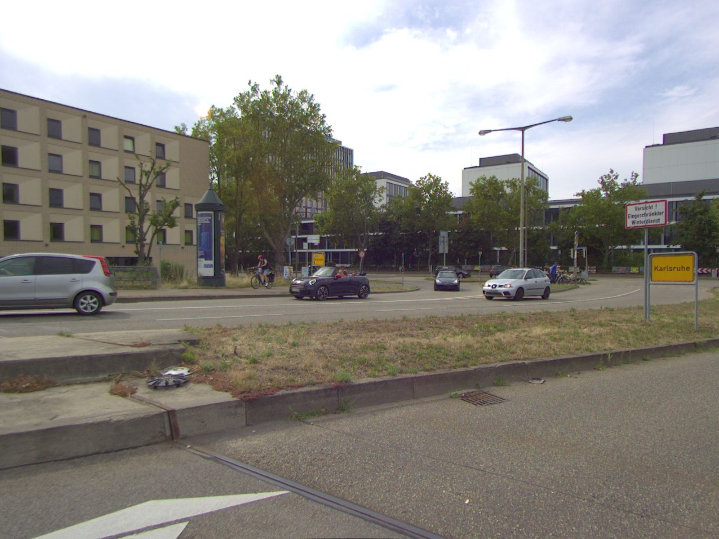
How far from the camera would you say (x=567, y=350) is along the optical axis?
6931 mm

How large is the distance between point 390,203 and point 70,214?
150 ft

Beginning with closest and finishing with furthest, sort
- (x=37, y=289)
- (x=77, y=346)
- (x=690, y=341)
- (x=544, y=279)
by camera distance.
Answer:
(x=77, y=346)
(x=690, y=341)
(x=37, y=289)
(x=544, y=279)

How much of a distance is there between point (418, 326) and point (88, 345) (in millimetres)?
5029

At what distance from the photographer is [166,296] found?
17011mm

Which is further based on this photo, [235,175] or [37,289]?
[235,175]

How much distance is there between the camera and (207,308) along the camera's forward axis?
11769 millimetres

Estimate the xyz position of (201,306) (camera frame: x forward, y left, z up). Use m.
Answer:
(12.66, 4.53, -1.02)

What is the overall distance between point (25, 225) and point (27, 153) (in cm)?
552

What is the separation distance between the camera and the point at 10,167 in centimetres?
3418

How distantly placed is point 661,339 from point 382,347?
19.2 ft

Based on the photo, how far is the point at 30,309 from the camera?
11383 mm

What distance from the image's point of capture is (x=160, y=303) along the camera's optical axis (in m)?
13.6

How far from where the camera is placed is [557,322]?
927cm

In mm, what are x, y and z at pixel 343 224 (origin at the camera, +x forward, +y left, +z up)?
(73677, 2625, 7147)

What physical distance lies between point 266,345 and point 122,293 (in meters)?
7.36

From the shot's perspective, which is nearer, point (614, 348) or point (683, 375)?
point (683, 375)

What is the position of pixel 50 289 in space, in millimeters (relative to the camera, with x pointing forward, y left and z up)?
(10665, 7518, -468)

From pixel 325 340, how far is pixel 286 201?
5208 centimetres

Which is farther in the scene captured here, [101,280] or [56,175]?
[56,175]

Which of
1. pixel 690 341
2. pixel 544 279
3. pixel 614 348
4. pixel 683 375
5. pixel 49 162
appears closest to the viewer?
pixel 683 375

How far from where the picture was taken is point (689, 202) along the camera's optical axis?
178 ft

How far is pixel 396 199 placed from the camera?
68.4m
